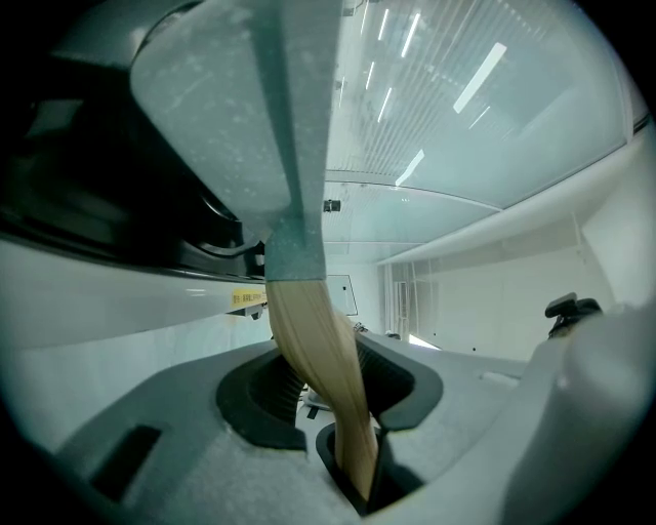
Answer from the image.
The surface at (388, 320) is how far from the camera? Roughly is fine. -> 361 cm
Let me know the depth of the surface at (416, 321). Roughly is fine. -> 322 cm
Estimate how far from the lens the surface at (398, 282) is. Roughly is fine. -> 362 cm
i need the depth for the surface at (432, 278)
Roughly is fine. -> 300 cm
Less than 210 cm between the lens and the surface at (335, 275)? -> no
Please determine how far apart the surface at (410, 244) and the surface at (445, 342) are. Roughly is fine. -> 226 cm
